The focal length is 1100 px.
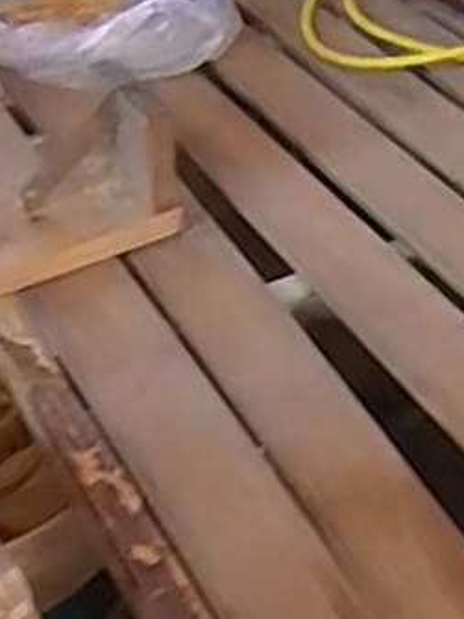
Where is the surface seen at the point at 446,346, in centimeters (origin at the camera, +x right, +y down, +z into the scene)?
(11.8, 2.0, 60.2)

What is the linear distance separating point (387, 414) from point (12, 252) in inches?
17.71

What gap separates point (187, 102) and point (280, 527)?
0.366 metres

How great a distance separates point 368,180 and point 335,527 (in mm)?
281

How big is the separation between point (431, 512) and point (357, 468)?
0.135 ft

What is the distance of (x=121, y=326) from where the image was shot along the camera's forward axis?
60.9cm

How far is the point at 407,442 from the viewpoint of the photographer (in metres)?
0.994

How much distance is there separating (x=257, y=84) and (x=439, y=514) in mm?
409

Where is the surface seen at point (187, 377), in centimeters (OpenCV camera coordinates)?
(-2.3, 3.5, 57.7)

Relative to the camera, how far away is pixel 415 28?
100.5 centimetres

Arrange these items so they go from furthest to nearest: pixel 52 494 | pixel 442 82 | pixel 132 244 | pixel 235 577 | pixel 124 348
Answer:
1. pixel 442 82
2. pixel 52 494
3. pixel 132 244
4. pixel 124 348
5. pixel 235 577

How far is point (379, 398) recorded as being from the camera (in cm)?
97.8

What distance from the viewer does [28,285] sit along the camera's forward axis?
0.642 m

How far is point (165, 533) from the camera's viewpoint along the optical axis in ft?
1.676

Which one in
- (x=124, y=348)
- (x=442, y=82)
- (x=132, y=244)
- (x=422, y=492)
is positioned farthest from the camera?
(x=442, y=82)

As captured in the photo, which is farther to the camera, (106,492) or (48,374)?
(48,374)

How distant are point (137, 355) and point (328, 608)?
0.177 meters

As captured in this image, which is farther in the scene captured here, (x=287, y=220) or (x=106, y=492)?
(x=287, y=220)

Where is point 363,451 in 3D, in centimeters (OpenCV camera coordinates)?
(6.6, 7.1, 55.1)

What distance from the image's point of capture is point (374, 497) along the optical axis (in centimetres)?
53.1

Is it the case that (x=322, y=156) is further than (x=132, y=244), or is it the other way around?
(x=322, y=156)

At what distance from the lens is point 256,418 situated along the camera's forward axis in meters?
0.556

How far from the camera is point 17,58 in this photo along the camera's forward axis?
799mm
